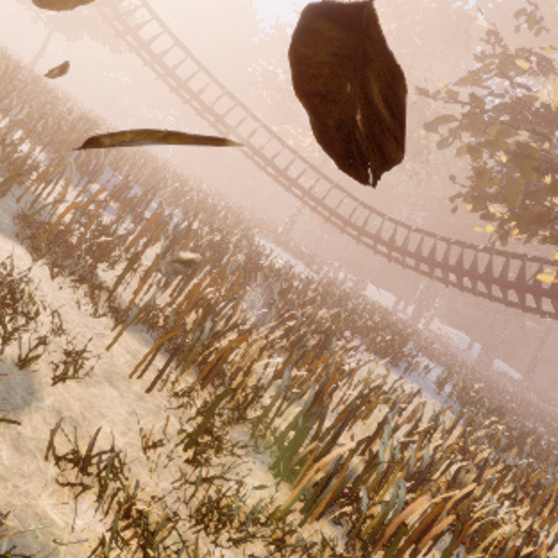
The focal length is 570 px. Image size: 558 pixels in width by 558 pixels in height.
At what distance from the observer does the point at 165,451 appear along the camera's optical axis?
6.23 meters

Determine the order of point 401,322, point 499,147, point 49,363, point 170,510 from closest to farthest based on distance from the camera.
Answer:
point 170,510, point 49,363, point 499,147, point 401,322

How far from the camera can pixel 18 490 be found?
165 inches

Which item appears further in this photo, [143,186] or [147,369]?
[143,186]

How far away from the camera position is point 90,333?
7498 millimetres

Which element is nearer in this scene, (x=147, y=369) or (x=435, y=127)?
(x=147, y=369)

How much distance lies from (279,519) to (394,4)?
48.7 m

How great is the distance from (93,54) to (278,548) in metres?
67.7

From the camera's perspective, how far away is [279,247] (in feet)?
151

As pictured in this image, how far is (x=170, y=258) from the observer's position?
17.4 feet

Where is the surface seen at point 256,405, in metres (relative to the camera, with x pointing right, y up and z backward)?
(-0.39, -1.95, -9.46)

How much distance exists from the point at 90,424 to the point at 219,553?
5.46ft

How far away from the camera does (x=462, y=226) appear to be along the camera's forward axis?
204 ft

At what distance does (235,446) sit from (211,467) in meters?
0.72

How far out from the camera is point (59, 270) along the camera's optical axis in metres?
8.07

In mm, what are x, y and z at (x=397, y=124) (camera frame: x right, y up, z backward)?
(184, 245, -882)

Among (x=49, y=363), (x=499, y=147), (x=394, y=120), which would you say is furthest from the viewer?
(x=499, y=147)

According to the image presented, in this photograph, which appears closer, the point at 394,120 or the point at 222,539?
the point at 394,120

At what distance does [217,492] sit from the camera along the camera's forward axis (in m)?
5.79

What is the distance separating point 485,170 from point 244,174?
59643 mm

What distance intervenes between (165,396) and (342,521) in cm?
275

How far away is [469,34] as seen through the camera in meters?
45.3

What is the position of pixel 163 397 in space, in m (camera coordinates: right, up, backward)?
(-1.47, -1.45, -7.35)
